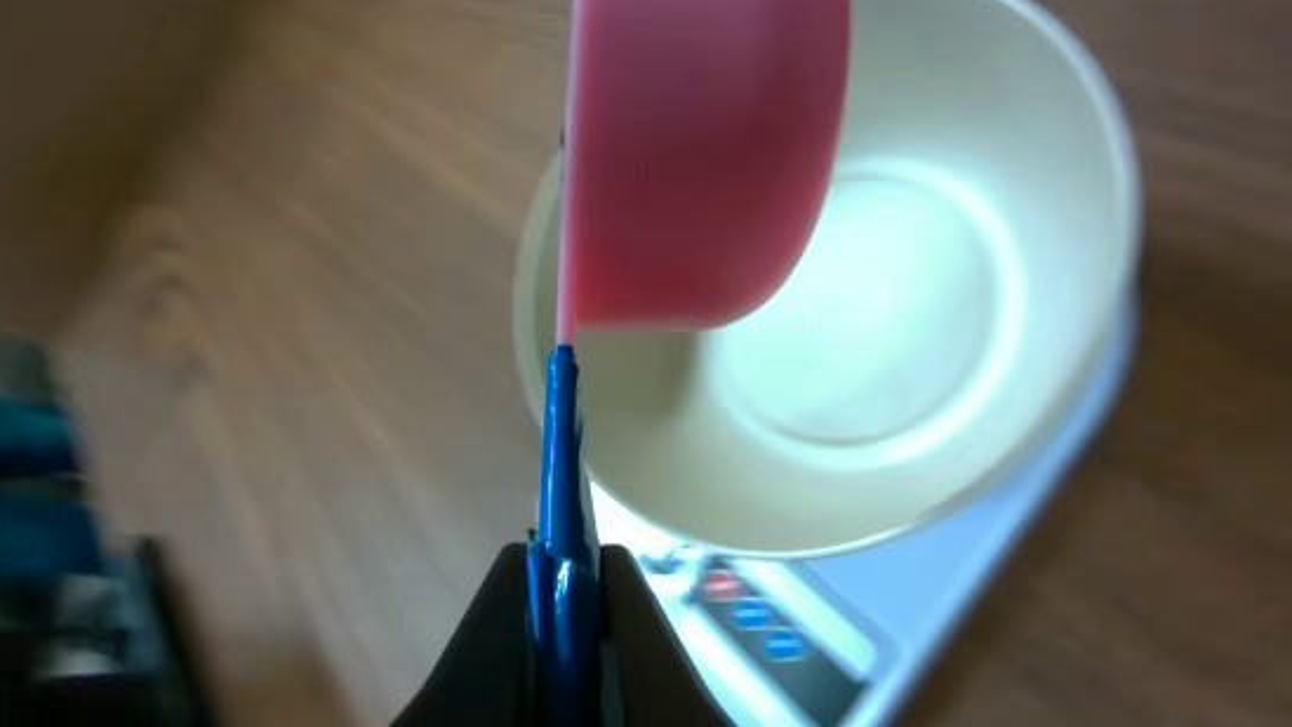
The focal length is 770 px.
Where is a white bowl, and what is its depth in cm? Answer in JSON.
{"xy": [798, 429], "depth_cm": 25.0}
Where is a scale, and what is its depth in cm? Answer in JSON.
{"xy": [815, 634], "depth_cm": 24.5}
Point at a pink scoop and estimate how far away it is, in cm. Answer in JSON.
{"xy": [662, 29], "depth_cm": 8.9}
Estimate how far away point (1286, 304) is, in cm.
21.2
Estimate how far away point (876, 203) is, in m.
0.254
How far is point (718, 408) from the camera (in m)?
0.272
